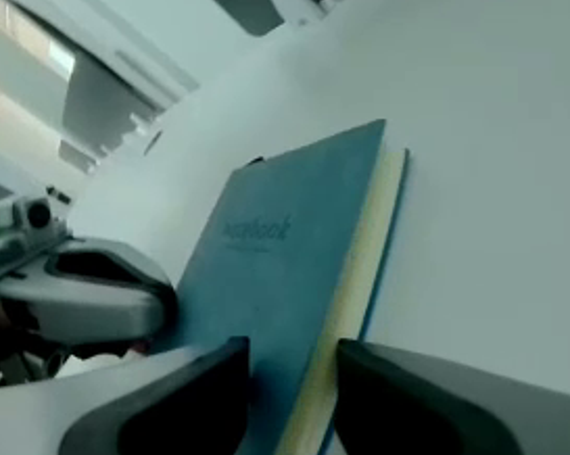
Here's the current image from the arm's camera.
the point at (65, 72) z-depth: 118.0 centimeters
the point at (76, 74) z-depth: 69.3 centimeters
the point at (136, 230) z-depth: 42.3 centimeters
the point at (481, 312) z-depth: 10.3 centimeters
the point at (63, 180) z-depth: 227.3 centimeters
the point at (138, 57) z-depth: 67.8 centimeters
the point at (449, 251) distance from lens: 12.0 centimeters
